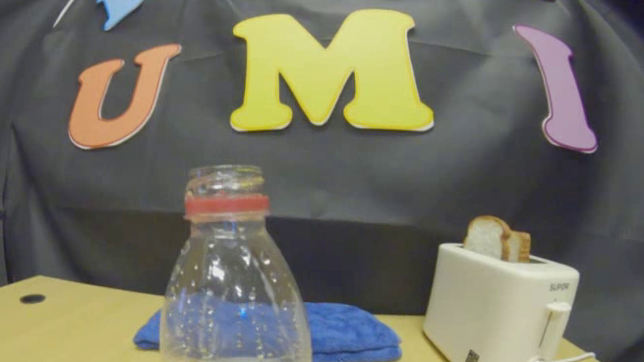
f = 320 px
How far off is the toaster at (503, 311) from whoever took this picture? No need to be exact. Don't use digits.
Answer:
ten inches
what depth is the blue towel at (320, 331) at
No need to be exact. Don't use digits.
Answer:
fifteen inches
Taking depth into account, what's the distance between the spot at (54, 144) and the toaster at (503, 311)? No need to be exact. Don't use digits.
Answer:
forty inches
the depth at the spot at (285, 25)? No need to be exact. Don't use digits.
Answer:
twenty-three inches
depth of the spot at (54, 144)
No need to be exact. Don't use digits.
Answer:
twenty-five inches
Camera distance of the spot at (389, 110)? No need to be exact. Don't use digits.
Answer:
twenty-one inches
